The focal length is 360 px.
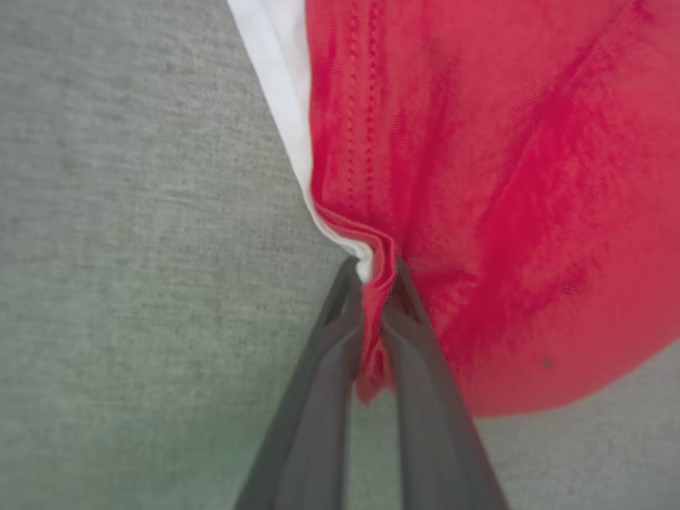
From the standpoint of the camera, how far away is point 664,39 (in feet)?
0.36

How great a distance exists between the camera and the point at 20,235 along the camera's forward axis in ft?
0.31

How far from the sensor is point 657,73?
0.11 meters

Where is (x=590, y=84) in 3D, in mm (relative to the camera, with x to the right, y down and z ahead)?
(83, -57, 108)

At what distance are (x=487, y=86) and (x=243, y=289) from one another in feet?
0.30

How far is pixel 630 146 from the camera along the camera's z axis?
108 millimetres

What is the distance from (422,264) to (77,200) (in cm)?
8.7

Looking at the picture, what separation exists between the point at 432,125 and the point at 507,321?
63 millimetres

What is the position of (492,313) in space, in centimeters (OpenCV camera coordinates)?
(4.5, 1.8, 10.4)

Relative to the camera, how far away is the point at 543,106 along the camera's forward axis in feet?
0.35

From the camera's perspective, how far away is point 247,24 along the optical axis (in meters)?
0.10

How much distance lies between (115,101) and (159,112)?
11 millimetres

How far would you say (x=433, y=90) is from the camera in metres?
0.10

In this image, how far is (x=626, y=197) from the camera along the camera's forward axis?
0.351ft

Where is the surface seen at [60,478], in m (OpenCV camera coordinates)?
(-0.071, 0.057, 0.099)

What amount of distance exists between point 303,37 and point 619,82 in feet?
0.35

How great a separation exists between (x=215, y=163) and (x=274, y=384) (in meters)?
0.06

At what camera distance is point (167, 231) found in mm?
97
